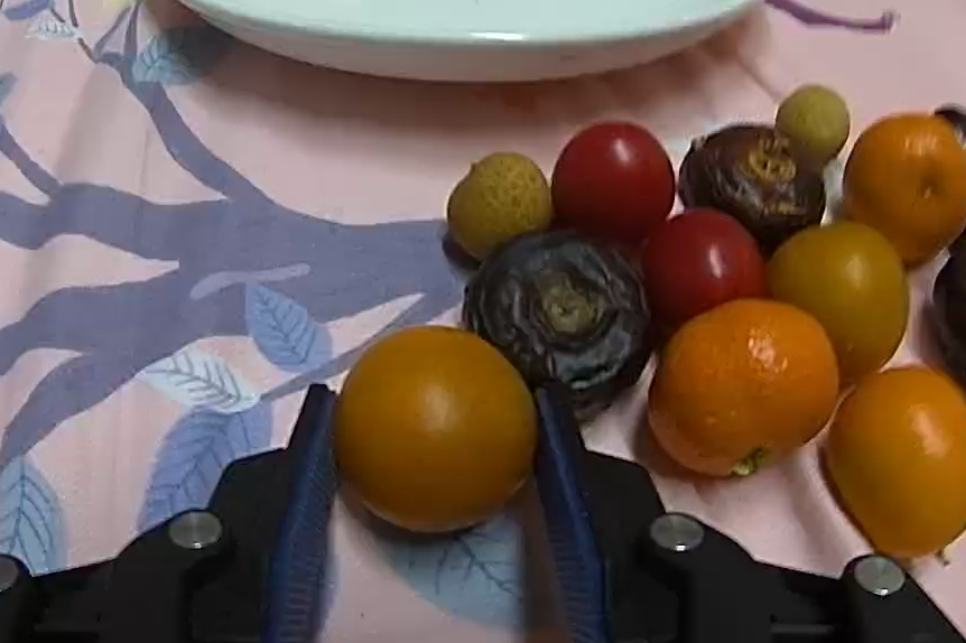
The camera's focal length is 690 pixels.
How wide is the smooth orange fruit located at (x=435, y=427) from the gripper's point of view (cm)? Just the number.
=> 3.3
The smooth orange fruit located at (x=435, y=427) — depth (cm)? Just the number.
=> 10.4
